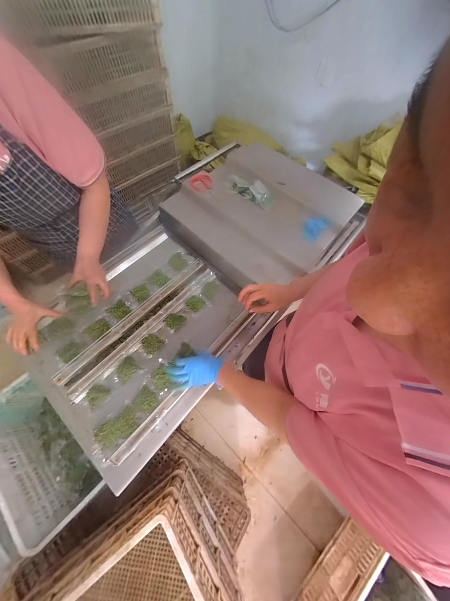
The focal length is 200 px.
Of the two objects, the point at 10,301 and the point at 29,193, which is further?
the point at 10,301

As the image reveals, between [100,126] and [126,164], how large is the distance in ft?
0.865

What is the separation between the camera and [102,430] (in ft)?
1.787

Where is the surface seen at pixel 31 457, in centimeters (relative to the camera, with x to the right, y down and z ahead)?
(-78.2, 63.4, 79.1)

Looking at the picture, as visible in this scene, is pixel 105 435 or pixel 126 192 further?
pixel 126 192

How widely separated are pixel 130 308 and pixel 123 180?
1.317 m

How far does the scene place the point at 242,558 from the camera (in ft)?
3.481

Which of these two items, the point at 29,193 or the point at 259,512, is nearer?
the point at 29,193

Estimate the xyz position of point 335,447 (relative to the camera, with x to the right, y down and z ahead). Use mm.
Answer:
(130, 173, 230)

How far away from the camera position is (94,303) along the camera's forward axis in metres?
0.696

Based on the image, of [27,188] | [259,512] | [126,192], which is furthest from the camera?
[126,192]

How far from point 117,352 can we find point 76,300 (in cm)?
24.0

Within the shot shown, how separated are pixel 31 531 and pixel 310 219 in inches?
60.84

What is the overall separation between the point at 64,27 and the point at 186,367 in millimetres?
1503

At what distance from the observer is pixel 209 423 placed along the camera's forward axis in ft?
4.267

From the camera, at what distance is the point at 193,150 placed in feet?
5.953

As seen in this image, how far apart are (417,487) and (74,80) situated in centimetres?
183.2

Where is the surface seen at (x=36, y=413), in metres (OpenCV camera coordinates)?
(-0.885, 0.529, 0.918)

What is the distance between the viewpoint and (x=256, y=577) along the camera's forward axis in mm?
1060

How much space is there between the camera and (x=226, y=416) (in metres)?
1.319

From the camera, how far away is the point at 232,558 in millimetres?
815

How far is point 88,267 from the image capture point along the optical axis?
0.657 meters

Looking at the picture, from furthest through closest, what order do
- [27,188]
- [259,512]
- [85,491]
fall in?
[259,512] → [85,491] → [27,188]
